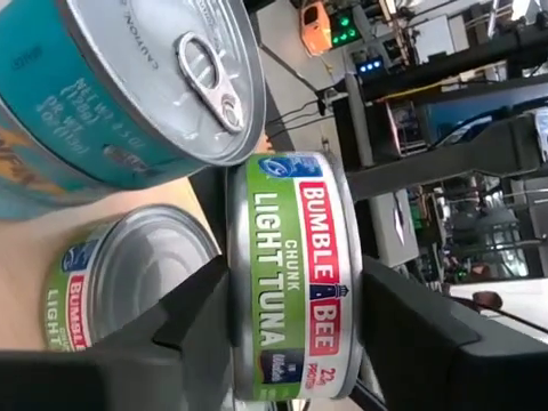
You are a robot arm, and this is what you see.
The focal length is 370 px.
estimated depth of the green-labelled round tuna tin at (292, 273): 3.5 inches
estimated depth of the point at (46, 42): 3.0 inches
estimated depth of the point at (480, 226): 143.9 inches
estimated depth of the point at (435, 153): 19.2 inches
estimated depth of the point at (478, 59): 33.5 inches
estimated depth of the point at (477, 230): 144.2 inches
